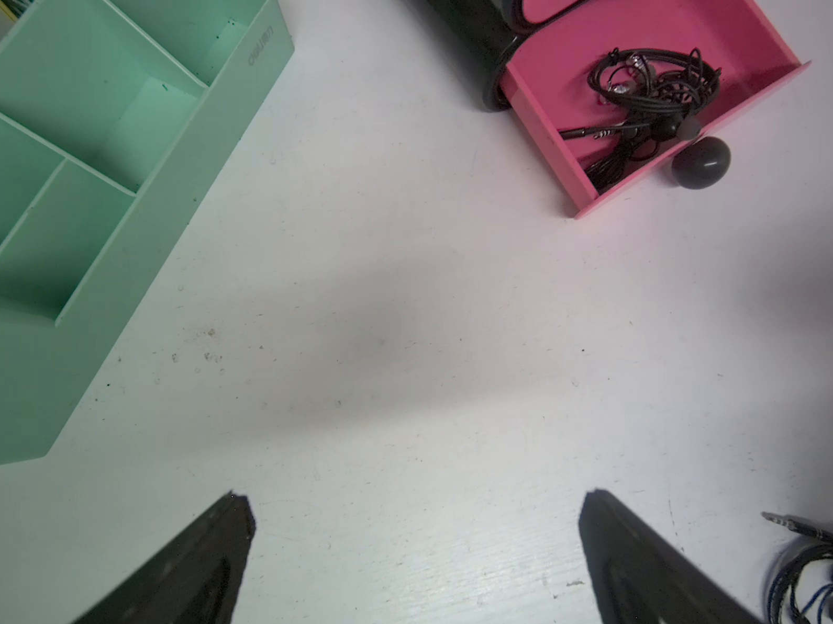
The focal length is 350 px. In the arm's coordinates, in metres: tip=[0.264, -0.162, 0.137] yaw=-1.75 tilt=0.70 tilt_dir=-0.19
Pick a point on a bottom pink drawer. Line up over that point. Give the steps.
Bottom pink drawer: at (547, 92)
Where the gripper would land: (416, 447)
Offset right in the image ≈ 0.098 m
Offset up in the image ≈ 0.233 m
Image right, in the arm's axes = (cos(yaw), sin(yaw)) = (cos(-1.75), sin(-1.75)) = (-0.178, -0.984)
Image up, in the arm's axes = (-sin(yaw), cos(yaw)) = (0.984, -0.178)
Move = offset right · image right + offset up · image up = 0.098 · (-0.178, -0.984) + 0.233 · (0.984, -0.178) = (0.212, -0.138) m
Goal = tip + move = (0.264, -0.162) + (0.212, -0.138) = (0.476, -0.300) m
Distance to move = √(0.212² + (-0.138)²) = 0.253 m
Lined up to begin with (within 0.02 m)? 0.253 ≥ 0.02, so no
